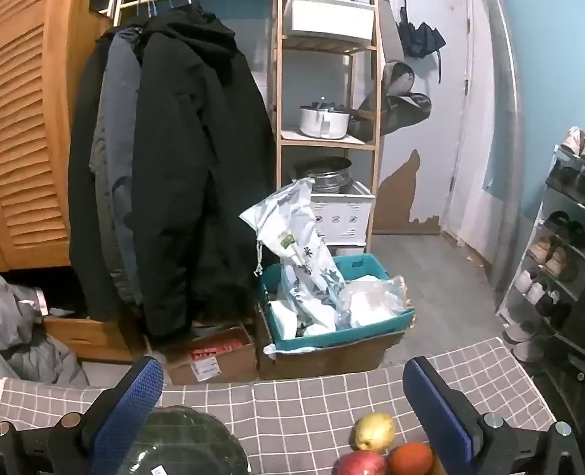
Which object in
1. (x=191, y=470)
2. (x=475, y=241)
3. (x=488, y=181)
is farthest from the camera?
(x=475, y=241)

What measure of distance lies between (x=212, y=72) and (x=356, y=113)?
480mm

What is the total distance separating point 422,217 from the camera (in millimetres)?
1857

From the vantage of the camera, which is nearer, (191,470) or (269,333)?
(191,470)

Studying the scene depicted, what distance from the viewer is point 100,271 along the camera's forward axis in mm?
563

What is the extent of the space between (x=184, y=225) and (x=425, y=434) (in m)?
0.59

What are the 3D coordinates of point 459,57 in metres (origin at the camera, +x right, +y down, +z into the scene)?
(1.039, -1.169, 1.342)

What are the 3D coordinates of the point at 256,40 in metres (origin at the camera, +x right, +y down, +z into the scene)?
(-0.120, -0.716, 0.864)

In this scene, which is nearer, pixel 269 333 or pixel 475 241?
pixel 269 333

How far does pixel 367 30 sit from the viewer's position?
0.61 m

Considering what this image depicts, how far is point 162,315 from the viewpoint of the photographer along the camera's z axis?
583 mm

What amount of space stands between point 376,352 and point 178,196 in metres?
0.60

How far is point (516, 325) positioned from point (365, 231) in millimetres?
937

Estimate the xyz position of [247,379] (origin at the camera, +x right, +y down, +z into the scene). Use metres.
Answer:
(-0.133, 0.416, 0.776)

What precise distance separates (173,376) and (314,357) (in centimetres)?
40.3

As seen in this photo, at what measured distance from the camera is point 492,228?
1.51 metres

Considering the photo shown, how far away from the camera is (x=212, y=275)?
2.282ft

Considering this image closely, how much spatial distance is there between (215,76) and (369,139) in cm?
49.4

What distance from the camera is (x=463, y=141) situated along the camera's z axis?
1.61 meters

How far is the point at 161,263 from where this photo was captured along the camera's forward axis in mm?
539

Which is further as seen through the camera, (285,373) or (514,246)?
(514,246)

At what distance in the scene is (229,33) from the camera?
569 mm

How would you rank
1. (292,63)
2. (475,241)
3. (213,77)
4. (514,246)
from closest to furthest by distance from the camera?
(213,77) → (292,63) → (514,246) → (475,241)
